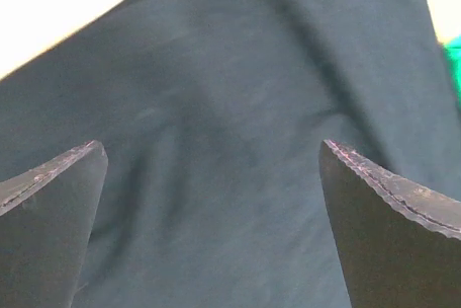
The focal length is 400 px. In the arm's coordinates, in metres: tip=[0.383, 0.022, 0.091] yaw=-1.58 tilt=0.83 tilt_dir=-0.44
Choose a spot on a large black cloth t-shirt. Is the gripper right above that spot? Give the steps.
Large black cloth t-shirt: at (286, 40)
Going straight down, the gripper lands at: (160, 117)
Error right in the image ≈ 0.080 m
Error up in the image ≈ 0.041 m
Image right, in the arm's axes = (cos(yaw), sin(yaw)) = (cos(-1.58), sin(-1.58)) = (-0.009, -1.000)
Image up, in the arm's axes = (-sin(yaw), cos(yaw)) = (1.000, -0.009)
Move = error right * image right + error up * image up = 0.080 * (-0.009, -1.000) + 0.041 * (1.000, -0.009) = (0.040, -0.080) m
Target = tip + move = (0.383, 0.022) + (0.040, -0.080) = (0.423, -0.058) m
Length of the move = sqrt(0.040^2 + (-0.080)^2) = 0.089 m
Lined up (within 0.02 m)? 0.089 >= 0.02, so no
